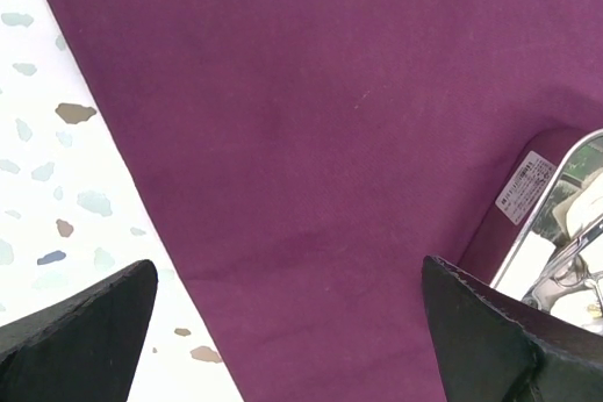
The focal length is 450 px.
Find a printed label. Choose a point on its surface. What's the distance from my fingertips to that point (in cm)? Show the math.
Where the fingertips would meet: pixel (289, 264), depth ≈ 14.8 cm
Printed label: pixel (522, 192), depth ≈ 26.4 cm
Forward = object depth - fingertip depth = 26.4 - 14.8 = 11.6 cm
Right of the fingertips ≈ 13.0 cm
Down from the fingertips ≈ -2.3 cm
Distance = sqrt(forward^2 + right^2 + down^2) = sqrt(11.6^2 + 13.0^2 + (-2.3)^2) = 17.6 cm
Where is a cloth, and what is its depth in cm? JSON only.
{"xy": [323, 84], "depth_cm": 25.0}
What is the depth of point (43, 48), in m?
0.225
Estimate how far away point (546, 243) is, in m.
0.298
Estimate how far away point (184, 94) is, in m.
0.240
